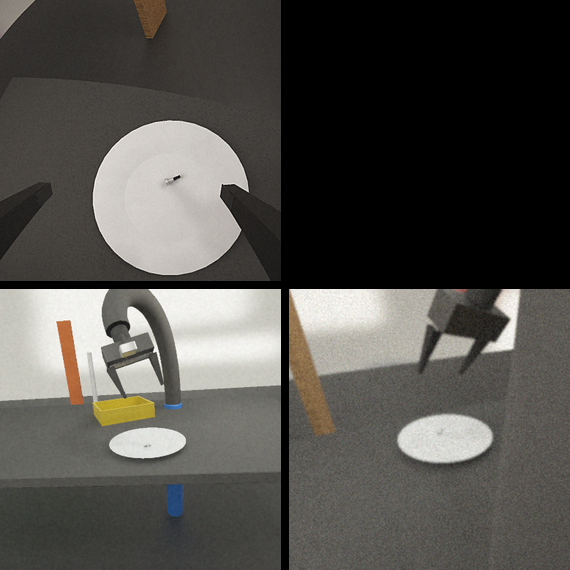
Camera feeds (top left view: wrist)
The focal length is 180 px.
<question>Can you tell how far the plate @ 174,211 is from the camera (centimeters)?</question>
<answer>24.4</answer>
<question>Estimate depth: the spot at pixel 156,175. [centimeters]</question>
<answer>26.8</answer>
<question>Which of the spot at pixel 90,225 and the spot at pixel 244,28 is the camera farther from?</question>
<answer>spot at pixel 244,28</answer>
